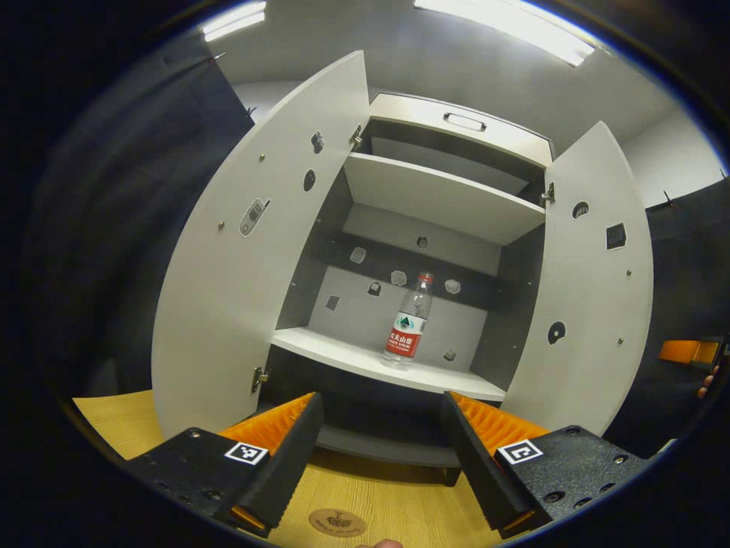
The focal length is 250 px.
Check whether the distance from the camera to the surface at (279, 220) is below 70 centimeters. Reply YES or NO.
Answer:
YES
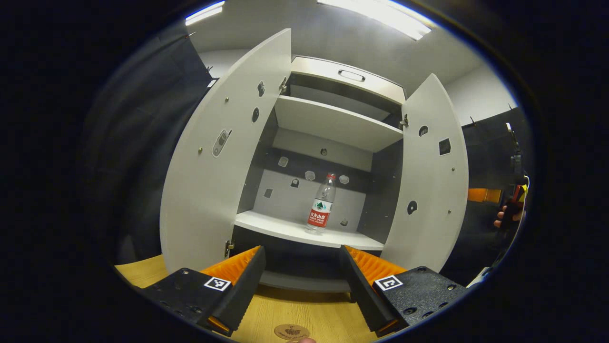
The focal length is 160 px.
Check whether the distance from the camera to the handle located at (351, 75) is below 93 centimeters. Reply YES or NO.
Answer:
YES
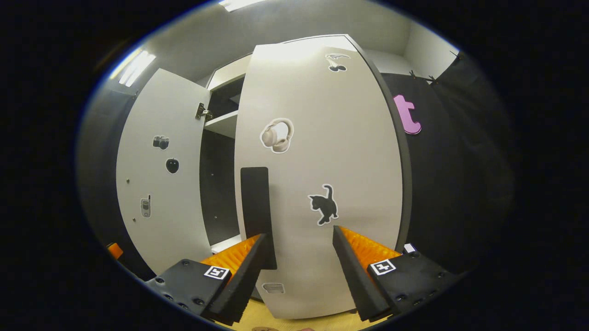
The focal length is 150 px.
Check whether the distance from the camera to the shelf located at (222, 123) is below 30 centimeters. Reply YES or NO.
Answer:
NO
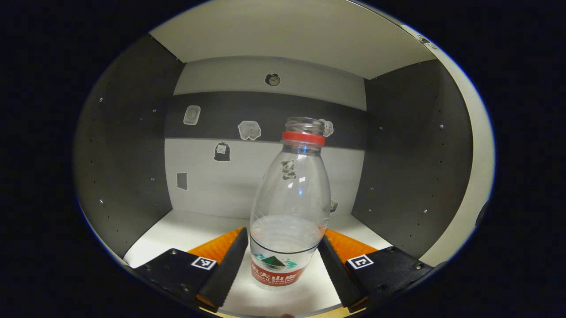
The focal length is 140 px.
Check whether the distance from the camera to the bottle located at (288, 207) is below 13 centimeters. Reply YES or NO.
Answer:
YES
